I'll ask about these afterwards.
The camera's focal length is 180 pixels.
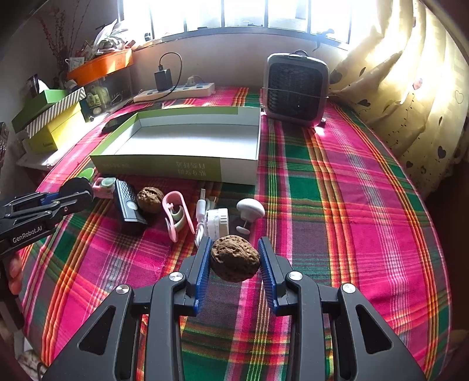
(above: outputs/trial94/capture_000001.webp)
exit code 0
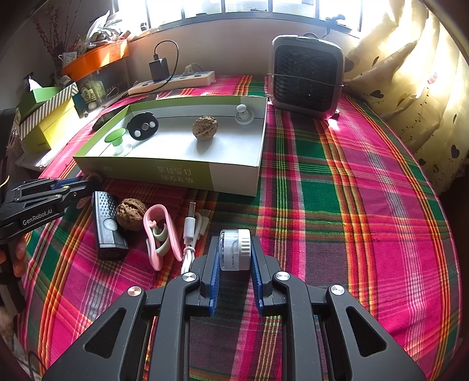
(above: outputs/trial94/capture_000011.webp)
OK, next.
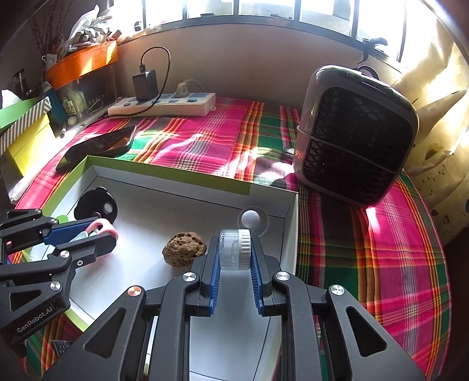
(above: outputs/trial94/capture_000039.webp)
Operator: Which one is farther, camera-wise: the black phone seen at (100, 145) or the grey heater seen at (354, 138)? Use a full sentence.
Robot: Of the black phone seen at (100, 145) and the grey heater seen at (354, 138), the one with the larger depth is the black phone.
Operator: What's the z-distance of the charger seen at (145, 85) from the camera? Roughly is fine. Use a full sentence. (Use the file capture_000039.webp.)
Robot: The estimated depth of the charger seen at (145, 85) from the camera is 29cm.
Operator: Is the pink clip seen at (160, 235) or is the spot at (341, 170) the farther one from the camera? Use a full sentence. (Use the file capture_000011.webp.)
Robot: Of the two, the pink clip seen at (160, 235) and the spot at (341, 170), the farther is the spot at (341, 170).
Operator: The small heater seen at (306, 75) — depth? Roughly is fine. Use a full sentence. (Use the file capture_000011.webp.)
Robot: Seen from the camera, the small heater seen at (306, 75) lies at a depth of 20cm.
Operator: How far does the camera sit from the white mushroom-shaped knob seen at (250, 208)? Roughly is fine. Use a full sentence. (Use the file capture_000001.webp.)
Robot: Seen from the camera, the white mushroom-shaped knob seen at (250, 208) lies at a depth of 15cm.
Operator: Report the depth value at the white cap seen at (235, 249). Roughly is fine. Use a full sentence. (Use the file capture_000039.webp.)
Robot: Looking through the camera, the white cap seen at (235, 249) is about 11cm away.
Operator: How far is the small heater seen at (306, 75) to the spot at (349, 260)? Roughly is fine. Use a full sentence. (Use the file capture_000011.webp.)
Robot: The distance from the small heater seen at (306, 75) to the spot at (349, 260) is 24cm.
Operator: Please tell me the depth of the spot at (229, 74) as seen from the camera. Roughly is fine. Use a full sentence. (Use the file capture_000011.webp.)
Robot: The spot at (229, 74) sits 48cm from the camera.
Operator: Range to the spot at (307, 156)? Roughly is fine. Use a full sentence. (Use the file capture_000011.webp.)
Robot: The range from the camera to the spot at (307, 156) is 19cm.
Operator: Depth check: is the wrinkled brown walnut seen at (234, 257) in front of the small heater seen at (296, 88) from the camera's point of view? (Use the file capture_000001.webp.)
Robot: yes
